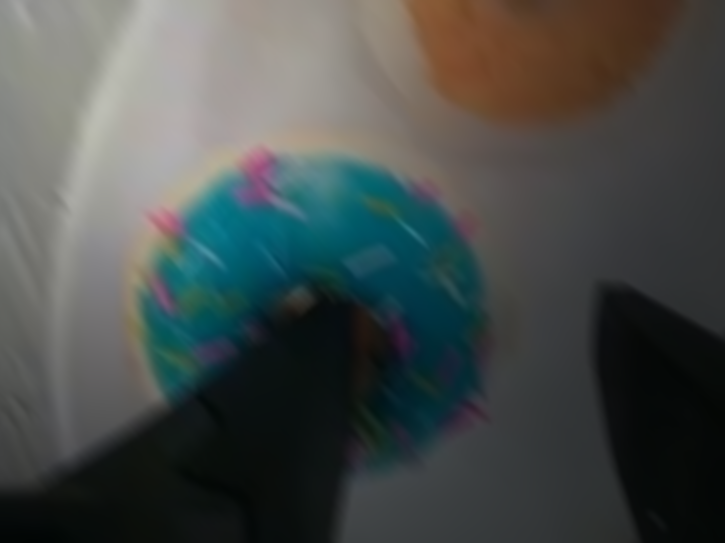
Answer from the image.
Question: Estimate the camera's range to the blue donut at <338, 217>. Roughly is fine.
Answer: 4in

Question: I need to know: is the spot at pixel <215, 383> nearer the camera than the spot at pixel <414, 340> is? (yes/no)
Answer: Yes

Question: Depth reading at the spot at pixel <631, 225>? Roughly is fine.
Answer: 5in

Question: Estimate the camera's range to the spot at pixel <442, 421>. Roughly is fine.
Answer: 4in

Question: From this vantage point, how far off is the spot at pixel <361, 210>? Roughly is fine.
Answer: 4in

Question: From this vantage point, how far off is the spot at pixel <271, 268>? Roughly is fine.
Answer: 4in

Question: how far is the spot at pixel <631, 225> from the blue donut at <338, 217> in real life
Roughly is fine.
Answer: 2in

